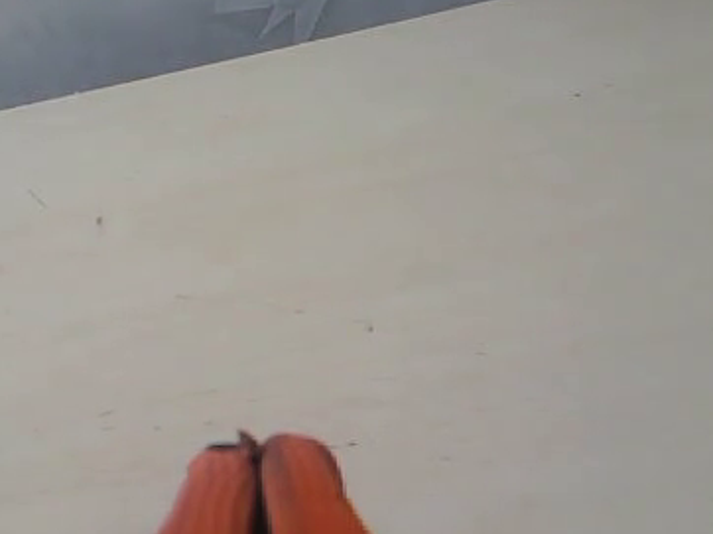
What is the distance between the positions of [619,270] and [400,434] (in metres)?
0.126

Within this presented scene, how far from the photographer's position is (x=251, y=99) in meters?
0.613

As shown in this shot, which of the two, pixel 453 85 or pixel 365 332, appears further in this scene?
pixel 453 85

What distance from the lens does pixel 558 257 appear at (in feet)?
1.422

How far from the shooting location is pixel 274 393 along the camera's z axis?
386 mm

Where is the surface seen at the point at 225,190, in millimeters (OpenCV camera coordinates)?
(-71, -42, 522)

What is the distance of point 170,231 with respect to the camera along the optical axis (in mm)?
497

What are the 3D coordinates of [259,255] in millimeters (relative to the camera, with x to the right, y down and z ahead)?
(-47, -6, 467)

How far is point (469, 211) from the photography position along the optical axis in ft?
1.551

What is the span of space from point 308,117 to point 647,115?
7.41 inches

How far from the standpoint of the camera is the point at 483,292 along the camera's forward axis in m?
0.420

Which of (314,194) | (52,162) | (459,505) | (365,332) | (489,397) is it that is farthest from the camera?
(52,162)

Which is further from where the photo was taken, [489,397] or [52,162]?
[52,162]

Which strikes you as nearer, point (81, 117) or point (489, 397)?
point (489, 397)

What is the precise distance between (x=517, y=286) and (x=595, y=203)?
0.070 meters

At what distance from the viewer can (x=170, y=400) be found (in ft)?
1.282

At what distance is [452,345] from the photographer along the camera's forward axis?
39.6 cm

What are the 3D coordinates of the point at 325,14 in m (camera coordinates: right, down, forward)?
(-0.023, -0.191, 0.735)

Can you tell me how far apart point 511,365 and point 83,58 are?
474 mm

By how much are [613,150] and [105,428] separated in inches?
11.15

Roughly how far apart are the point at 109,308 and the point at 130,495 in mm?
120

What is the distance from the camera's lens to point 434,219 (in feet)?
1.545

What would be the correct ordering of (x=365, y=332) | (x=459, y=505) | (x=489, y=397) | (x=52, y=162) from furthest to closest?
(x=52, y=162)
(x=365, y=332)
(x=489, y=397)
(x=459, y=505)
